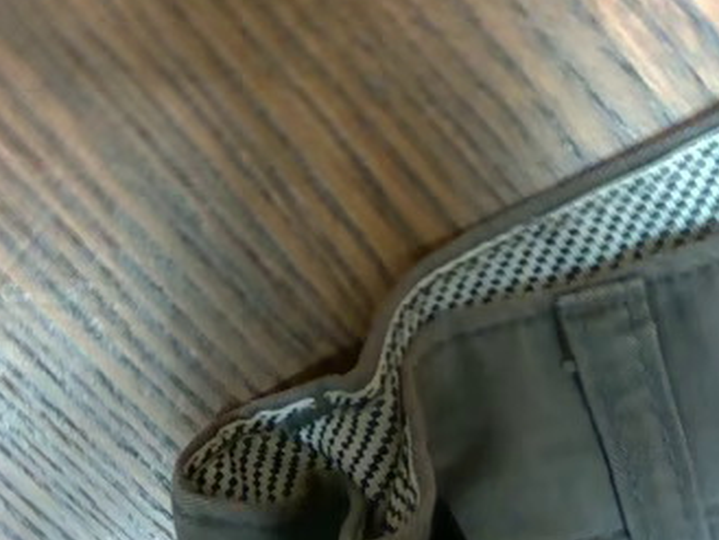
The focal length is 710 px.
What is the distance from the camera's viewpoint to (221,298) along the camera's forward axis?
95 mm

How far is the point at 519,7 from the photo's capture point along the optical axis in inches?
3.43

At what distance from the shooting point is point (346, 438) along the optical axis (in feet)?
0.295

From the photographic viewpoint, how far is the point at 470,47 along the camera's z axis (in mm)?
88

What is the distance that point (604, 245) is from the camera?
8.9cm

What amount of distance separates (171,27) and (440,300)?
47 millimetres

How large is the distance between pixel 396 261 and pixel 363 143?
0.62 inches

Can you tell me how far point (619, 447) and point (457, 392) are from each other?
0.075 ft

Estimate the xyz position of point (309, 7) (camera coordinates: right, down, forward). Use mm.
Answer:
(-6, -32, 88)

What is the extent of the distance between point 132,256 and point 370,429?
0.038 meters

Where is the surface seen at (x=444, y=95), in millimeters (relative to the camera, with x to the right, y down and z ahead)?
(11, -22, 89)

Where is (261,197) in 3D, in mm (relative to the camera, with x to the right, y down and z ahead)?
(-13, -9, 92)

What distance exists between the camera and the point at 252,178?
0.302 ft

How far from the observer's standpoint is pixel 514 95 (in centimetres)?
8.9

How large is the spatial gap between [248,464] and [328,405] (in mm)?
14

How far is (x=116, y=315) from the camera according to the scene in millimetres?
96

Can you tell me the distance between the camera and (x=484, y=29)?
0.288 feet
